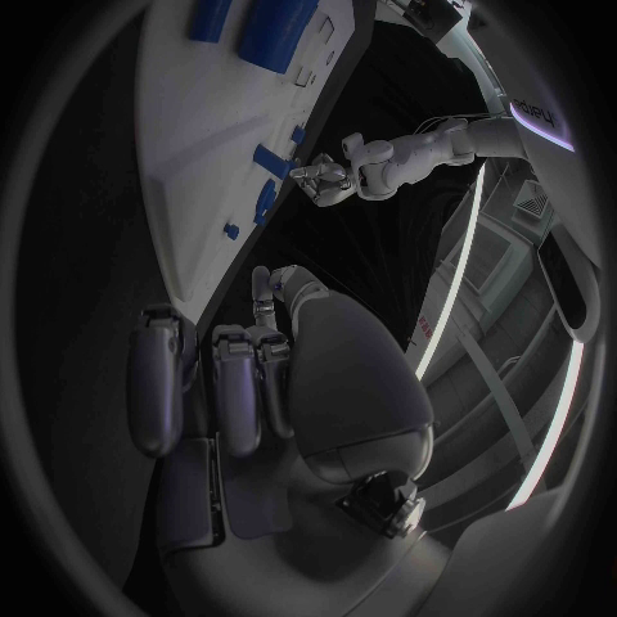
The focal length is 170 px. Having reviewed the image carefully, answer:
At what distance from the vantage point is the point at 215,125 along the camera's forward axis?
0.275 ft

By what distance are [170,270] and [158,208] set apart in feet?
0.15

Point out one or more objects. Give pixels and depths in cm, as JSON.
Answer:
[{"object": "task board", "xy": [194, 169], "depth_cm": 7.4}]

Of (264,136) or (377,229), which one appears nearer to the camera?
(264,136)

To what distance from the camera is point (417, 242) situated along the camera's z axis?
1066 millimetres

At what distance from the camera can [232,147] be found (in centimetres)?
9.8

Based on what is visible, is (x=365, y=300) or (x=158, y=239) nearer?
(x=158, y=239)

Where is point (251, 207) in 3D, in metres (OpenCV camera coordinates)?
(-0.083, -0.129, 0.252)

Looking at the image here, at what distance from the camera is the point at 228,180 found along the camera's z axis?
12.1 cm

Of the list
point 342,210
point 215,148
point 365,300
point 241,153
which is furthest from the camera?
point 365,300

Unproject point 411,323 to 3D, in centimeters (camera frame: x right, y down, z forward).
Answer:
(93.4, 10.3, 132.8)

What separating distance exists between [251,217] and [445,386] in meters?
3.24

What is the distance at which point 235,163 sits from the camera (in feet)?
0.39

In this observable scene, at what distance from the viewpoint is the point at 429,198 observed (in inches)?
37.98

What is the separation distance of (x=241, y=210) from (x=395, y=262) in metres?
1.10

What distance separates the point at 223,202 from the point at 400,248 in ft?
3.84

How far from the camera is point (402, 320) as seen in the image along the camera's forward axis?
1.26m

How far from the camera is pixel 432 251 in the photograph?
46.14 inches
